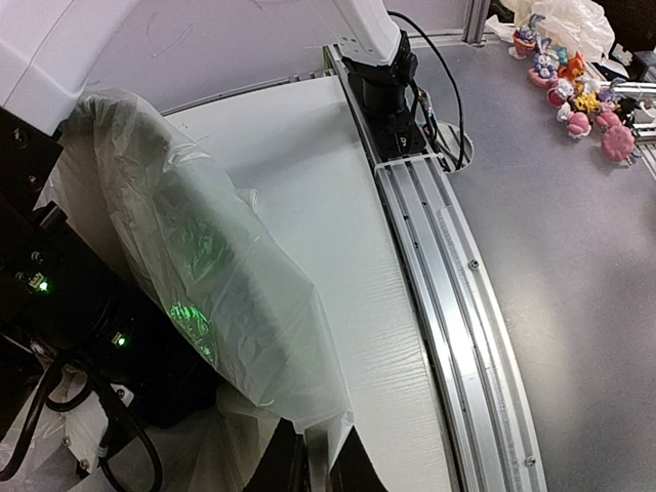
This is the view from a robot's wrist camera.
how far in front of the tool tip is the bag at [215, 287], along the approach
A. 0.031 meters
B. 0.048 meters
Answer:
A. 0.031 meters
After going 0.1 meters forward, am I still short of the aluminium rail at [451, 308]?
A. No
B. Yes
Answer:
B. Yes
how much to nudge the hand left or right for the aluminium rail at [451, 308]
A. left: 0.152 meters
B. right: 0.152 meters
Answer:
B. right: 0.152 meters
what's the side-to-side gap from the fingers to the bag at [215, 287]
A. left: 0.033 meters
B. right: 0.033 meters
Answer:
A. left: 0.033 meters
